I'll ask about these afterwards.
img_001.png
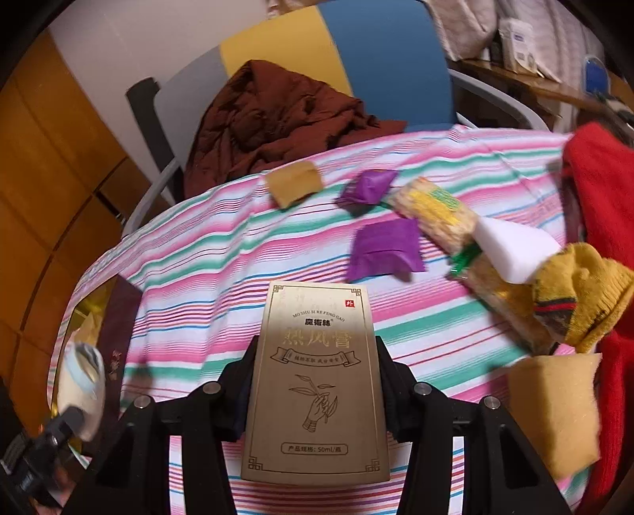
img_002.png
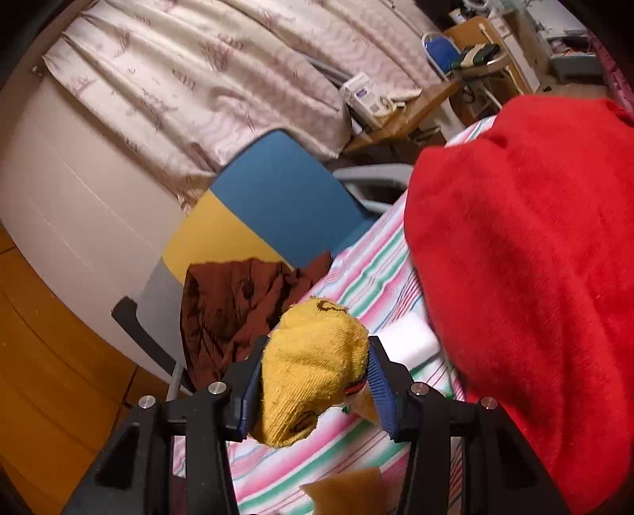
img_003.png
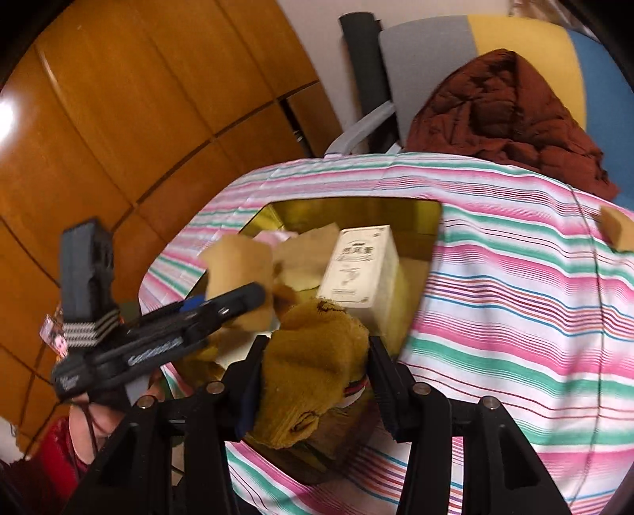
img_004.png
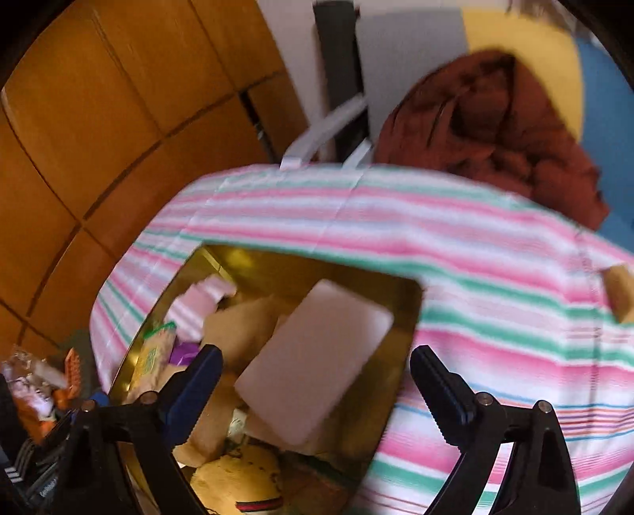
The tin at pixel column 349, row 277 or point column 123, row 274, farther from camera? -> point column 123, row 274
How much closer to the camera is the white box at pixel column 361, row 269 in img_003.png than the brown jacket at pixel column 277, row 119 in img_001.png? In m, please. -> 0.400
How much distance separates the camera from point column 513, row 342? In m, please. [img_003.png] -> 0.148
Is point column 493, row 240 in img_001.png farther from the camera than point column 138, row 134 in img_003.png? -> No.
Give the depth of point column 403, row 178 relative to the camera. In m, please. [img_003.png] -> 0.353
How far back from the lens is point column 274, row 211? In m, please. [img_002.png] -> 0.906
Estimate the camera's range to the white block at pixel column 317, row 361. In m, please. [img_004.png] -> 0.137
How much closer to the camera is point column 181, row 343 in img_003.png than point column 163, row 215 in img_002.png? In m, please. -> 0.937
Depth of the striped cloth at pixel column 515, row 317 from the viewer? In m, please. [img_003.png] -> 0.159
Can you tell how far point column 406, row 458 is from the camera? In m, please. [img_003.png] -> 0.131
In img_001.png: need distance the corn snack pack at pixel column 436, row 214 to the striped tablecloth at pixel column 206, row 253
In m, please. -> 0.271
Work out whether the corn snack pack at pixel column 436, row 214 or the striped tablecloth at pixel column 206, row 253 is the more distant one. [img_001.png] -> striped tablecloth
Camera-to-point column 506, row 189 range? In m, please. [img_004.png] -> 0.388
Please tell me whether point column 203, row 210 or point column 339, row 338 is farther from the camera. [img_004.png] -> point column 203, row 210
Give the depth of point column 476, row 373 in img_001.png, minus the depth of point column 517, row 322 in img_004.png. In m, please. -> -0.032
